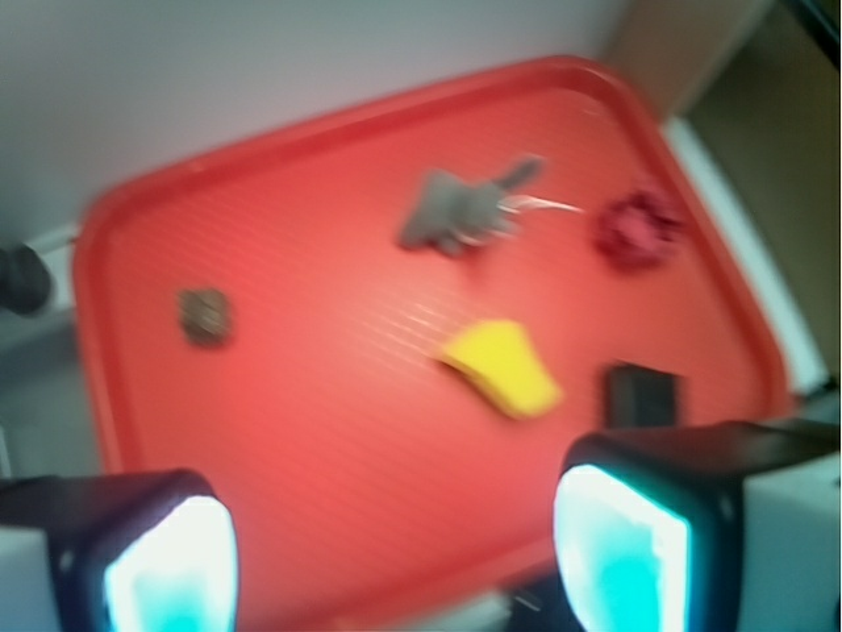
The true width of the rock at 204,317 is 1.3 in.
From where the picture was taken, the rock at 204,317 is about 10.5 in away.
